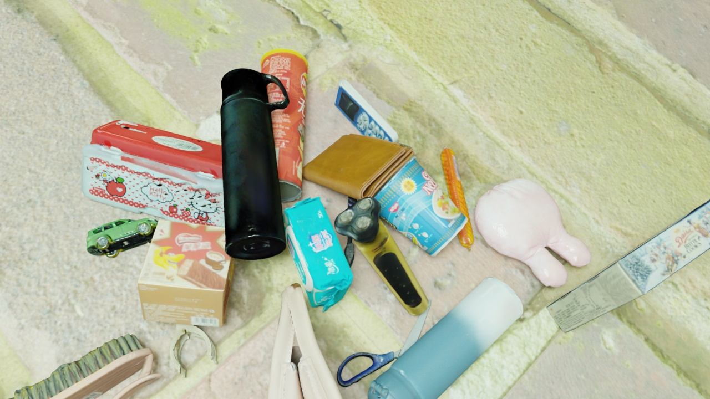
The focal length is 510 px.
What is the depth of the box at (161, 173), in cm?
68.8
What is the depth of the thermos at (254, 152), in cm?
62.1
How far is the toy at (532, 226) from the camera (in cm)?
69.8
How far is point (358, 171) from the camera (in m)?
0.675
